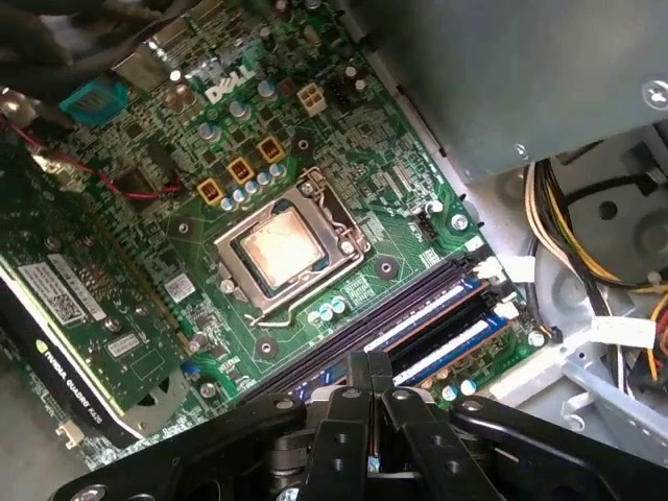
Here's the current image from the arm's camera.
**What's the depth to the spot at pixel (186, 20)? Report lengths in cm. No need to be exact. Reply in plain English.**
The spot at pixel (186, 20) sits 20 cm from the camera.

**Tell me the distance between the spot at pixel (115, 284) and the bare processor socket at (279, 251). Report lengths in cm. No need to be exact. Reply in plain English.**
A straight line from the spot at pixel (115, 284) to the bare processor socket at (279, 251) would be 8 cm long.

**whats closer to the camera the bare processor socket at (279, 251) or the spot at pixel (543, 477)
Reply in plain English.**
The nearer to the camera, of the bare processor socket at (279, 251) and the spot at pixel (543, 477), is the spot at pixel (543, 477).

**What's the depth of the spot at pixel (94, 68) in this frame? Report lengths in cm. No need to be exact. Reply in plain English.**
The spot at pixel (94, 68) is at a depth of 16 cm.

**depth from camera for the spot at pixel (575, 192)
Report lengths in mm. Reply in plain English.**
From where the picture was taken, the spot at pixel (575, 192) is about 214 mm away.

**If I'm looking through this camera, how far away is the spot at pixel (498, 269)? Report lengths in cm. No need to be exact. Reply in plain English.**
The spot at pixel (498, 269) appears at a camera distance of 19 cm.

